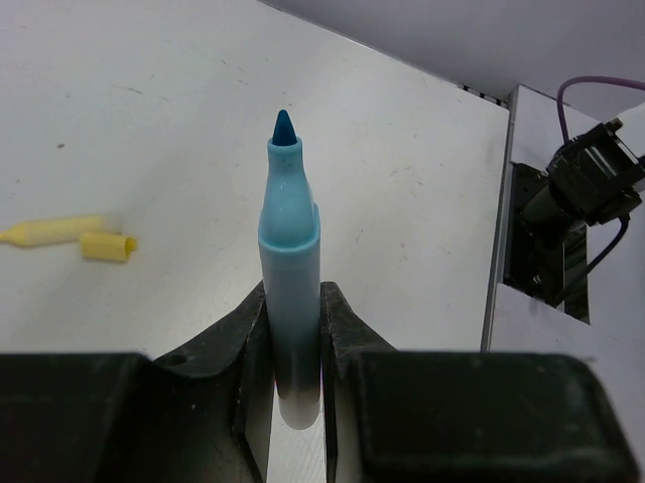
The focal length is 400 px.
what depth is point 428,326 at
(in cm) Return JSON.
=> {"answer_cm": 39.9}
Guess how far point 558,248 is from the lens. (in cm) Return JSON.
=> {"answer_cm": 48.3}
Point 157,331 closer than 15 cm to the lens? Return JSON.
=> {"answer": false}
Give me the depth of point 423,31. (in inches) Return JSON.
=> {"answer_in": 24.7}
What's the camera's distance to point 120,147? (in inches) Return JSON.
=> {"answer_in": 16.6}
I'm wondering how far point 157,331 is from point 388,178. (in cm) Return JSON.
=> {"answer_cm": 31.2}
